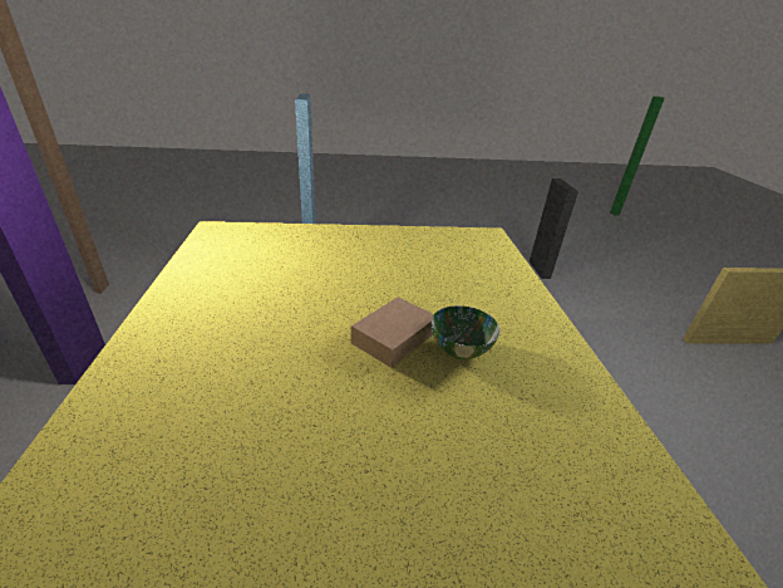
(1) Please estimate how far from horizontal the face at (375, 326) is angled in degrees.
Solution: 0
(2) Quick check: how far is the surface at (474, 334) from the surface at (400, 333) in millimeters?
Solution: 191
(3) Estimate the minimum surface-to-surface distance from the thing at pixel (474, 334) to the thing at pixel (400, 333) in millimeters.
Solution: 9
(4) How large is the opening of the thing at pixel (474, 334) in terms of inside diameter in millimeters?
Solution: 152
